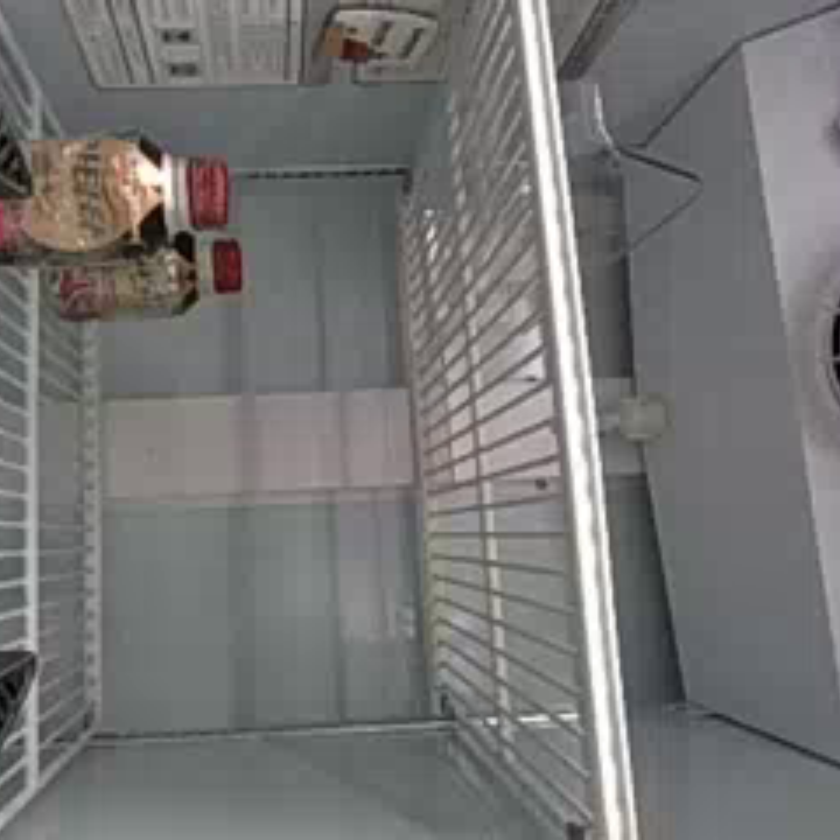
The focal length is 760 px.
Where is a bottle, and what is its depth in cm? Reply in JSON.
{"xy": [124, 194], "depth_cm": 37.0}
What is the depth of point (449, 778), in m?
0.47
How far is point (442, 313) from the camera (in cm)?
56.7
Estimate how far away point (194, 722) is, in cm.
61.6
